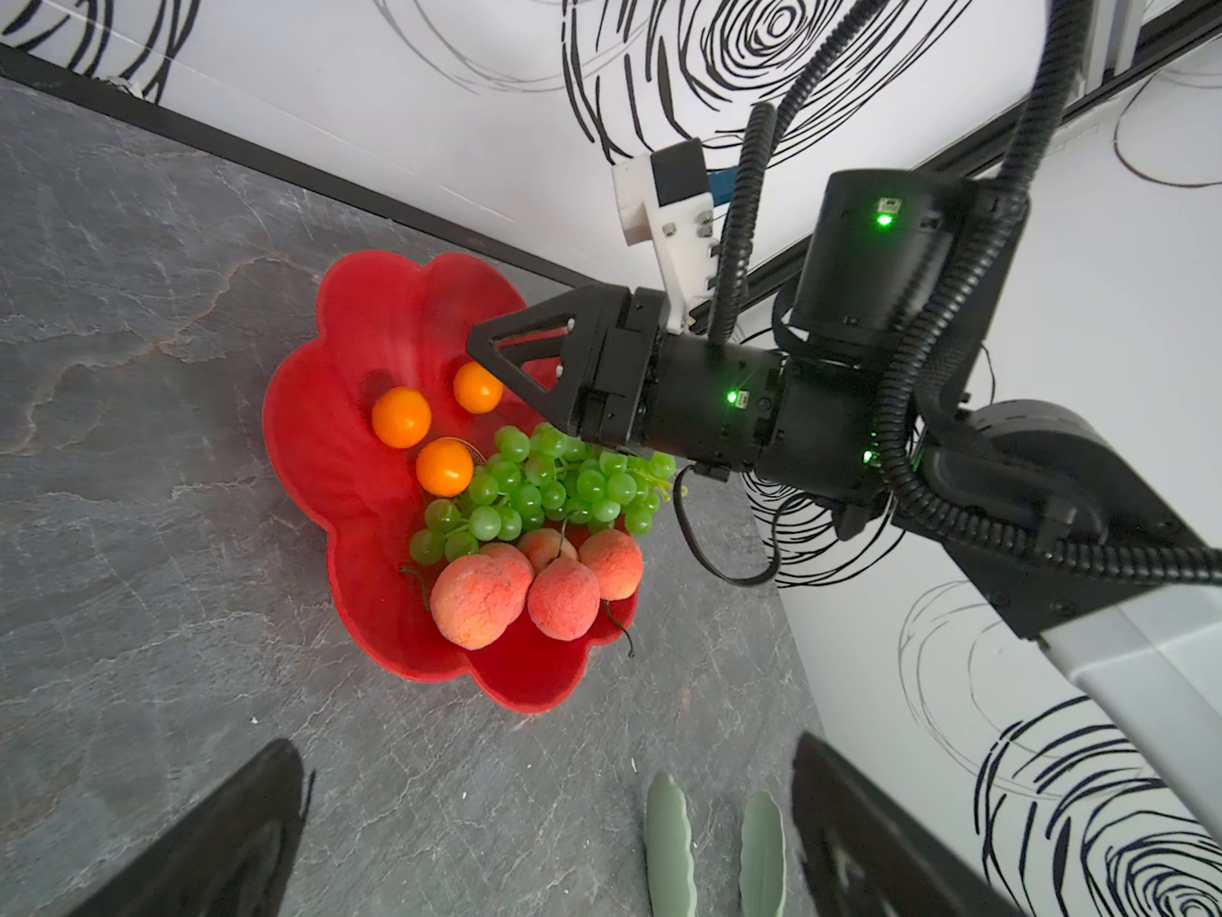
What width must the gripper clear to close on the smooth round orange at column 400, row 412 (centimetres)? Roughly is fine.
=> 3 centimetres.
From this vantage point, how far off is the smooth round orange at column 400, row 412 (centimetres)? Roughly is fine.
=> 29 centimetres.
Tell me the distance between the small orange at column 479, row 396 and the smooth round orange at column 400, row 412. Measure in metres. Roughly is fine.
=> 0.06 metres.
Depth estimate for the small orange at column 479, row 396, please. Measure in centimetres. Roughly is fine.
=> 34 centimetres.
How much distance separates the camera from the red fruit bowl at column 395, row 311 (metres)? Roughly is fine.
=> 0.30 metres.
